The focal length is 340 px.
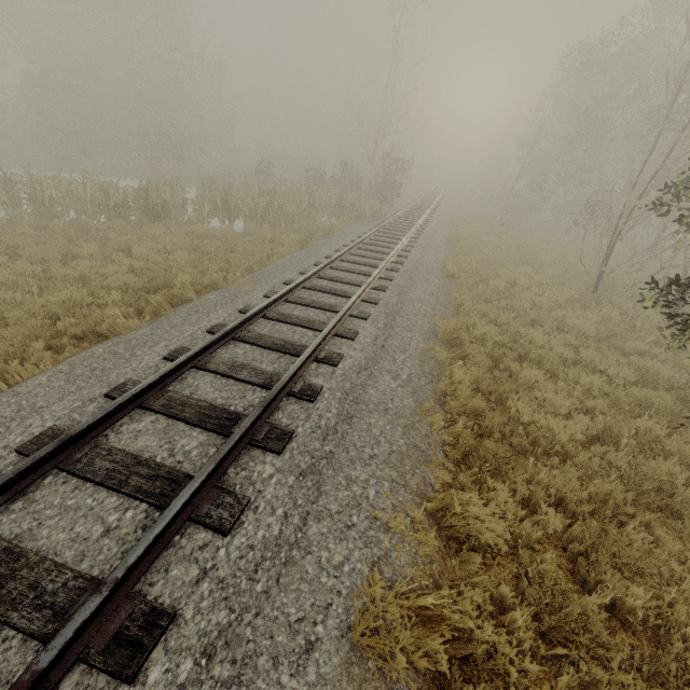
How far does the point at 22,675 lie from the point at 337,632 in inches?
77.7

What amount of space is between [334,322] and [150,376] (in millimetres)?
3238

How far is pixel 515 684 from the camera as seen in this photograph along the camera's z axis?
9.14 feet

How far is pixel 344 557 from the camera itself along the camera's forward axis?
3180 mm

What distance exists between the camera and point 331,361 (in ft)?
18.9

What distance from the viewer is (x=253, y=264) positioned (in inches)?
420

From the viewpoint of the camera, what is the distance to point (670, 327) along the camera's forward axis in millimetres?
5598

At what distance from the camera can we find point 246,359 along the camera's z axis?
5621 millimetres

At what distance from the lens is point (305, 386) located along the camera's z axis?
507 cm

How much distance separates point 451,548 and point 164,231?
45.0 feet

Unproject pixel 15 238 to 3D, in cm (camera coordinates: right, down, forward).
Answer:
(-925, -298, 969)

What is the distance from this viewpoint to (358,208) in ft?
70.0

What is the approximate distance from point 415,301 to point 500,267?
20.4 feet

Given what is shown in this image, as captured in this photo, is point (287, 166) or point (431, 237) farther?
point (287, 166)

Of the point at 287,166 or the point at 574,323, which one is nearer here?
the point at 574,323

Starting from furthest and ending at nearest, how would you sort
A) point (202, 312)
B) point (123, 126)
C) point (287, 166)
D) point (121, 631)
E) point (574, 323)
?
point (287, 166) → point (123, 126) → point (574, 323) → point (202, 312) → point (121, 631)

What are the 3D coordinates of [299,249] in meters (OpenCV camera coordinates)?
(-1.82, -3.79, 13.70)

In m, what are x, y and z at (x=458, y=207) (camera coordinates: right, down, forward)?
(10.08, -12.18, 30.58)

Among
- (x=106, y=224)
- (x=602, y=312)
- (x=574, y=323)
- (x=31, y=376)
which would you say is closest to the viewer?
(x=31, y=376)

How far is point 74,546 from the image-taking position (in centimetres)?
287

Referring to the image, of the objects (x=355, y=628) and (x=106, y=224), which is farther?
(x=106, y=224)

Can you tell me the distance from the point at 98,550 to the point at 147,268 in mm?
8397
